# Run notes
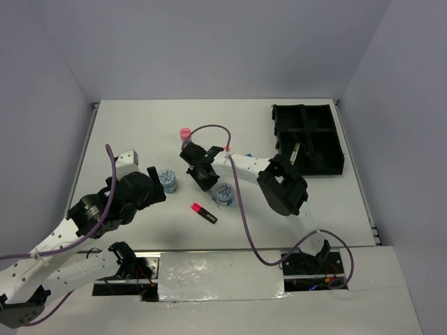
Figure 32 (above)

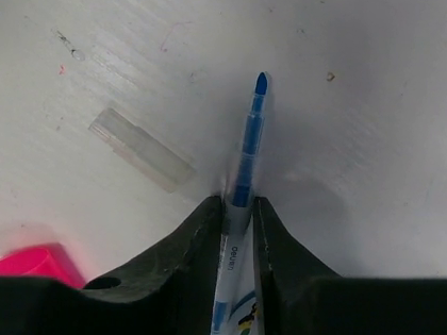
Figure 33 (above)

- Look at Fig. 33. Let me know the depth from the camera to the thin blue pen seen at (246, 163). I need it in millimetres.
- ~139 millimetres
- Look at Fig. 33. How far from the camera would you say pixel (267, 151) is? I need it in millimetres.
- ~137 millimetres
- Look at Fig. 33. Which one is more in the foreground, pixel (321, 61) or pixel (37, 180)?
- pixel (321, 61)
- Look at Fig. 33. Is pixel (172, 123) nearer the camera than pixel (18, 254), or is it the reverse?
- pixel (172, 123)
